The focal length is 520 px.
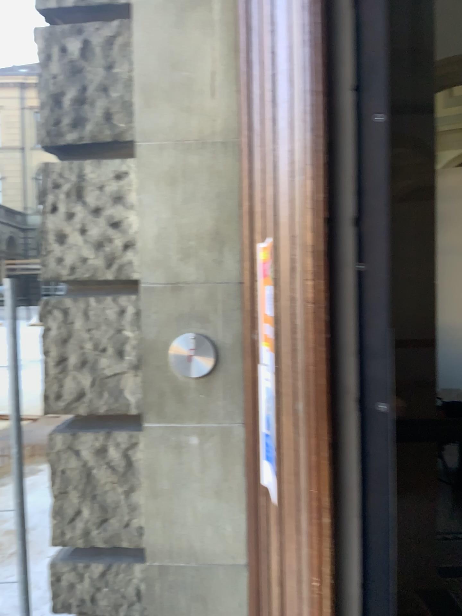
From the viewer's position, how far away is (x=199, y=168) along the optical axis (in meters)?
1.84

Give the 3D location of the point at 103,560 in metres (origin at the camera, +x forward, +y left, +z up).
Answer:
(1.96, 0.48, -0.99)

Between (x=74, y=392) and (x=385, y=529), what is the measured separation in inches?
63.5

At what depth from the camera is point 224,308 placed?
6.06ft

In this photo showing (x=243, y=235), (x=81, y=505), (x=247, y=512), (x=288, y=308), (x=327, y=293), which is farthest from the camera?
(x=81, y=505)

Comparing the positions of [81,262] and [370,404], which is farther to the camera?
[81,262]

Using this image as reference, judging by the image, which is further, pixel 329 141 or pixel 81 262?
pixel 81 262

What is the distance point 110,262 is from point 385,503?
157 cm

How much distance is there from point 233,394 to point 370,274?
1.37 m

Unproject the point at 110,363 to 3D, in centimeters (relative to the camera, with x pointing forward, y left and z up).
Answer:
(194, 45, -23)

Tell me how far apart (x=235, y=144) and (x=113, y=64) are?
61cm

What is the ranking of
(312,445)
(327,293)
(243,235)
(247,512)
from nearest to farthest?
1. (327,293)
2. (312,445)
3. (243,235)
4. (247,512)

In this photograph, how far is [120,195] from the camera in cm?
192

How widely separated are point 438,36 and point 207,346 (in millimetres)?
1842

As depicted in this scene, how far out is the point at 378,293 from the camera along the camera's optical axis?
1.69 ft

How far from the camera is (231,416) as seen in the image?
1853 mm

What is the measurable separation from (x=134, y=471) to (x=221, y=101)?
1.40m

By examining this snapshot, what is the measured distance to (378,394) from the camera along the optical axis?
0.52 metres

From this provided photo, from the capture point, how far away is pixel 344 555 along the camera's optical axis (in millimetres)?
555

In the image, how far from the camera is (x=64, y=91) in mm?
1948

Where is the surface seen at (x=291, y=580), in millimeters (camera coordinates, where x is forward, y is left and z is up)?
(741, -88, -401)

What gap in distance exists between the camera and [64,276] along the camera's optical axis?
197cm

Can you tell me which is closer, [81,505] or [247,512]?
[247,512]
